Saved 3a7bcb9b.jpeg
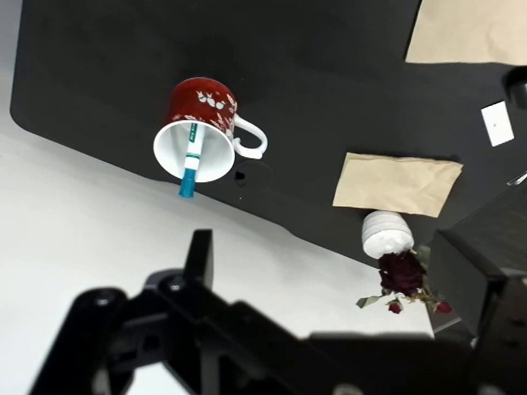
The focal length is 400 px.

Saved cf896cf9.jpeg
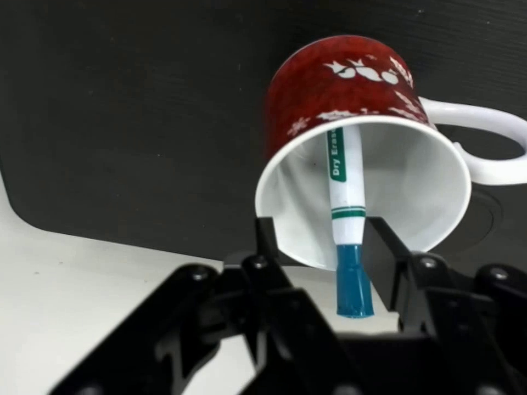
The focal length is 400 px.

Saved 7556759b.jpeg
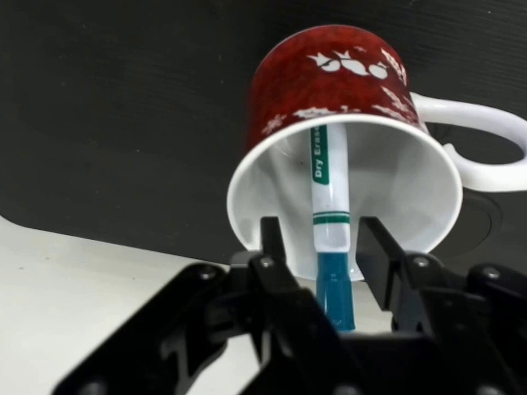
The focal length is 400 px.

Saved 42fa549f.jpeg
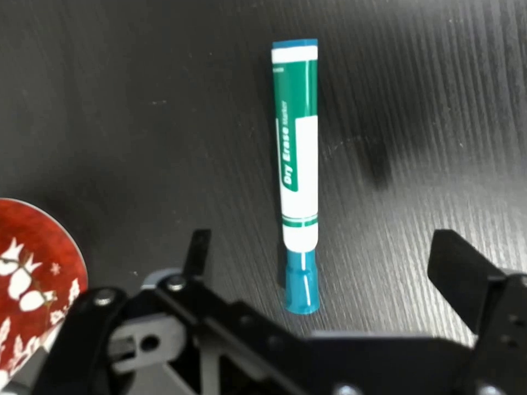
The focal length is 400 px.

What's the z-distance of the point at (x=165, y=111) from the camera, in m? 0.200 m.
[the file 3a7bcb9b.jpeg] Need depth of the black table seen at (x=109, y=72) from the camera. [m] 0.494 m.
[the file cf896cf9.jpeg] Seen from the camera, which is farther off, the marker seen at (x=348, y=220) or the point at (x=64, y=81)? The point at (x=64, y=81).
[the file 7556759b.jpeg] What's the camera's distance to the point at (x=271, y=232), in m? 0.150 m.
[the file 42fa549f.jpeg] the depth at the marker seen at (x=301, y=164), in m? 0.184 m.
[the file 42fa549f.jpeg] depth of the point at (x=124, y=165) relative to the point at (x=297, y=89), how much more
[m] 0.040 m.
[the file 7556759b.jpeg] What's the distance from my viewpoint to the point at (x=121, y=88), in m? 0.240 m.
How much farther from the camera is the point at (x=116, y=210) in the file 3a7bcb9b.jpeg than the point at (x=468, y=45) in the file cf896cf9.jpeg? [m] 0.438 m.
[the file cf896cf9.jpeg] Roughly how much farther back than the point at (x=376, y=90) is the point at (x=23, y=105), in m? 0.081 m.
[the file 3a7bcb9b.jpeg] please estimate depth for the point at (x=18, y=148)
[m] 0.641 m.
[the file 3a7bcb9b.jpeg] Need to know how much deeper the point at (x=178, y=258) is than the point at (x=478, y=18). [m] 0.238 m.
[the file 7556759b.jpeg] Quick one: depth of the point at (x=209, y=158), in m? 0.273 m.
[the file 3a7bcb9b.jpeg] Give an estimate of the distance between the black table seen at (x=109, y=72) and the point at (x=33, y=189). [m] 0.264 m.
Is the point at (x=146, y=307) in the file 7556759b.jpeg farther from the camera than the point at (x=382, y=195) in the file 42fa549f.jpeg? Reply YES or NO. NO.
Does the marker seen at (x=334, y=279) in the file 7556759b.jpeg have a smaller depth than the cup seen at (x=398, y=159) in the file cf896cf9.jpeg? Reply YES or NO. YES.
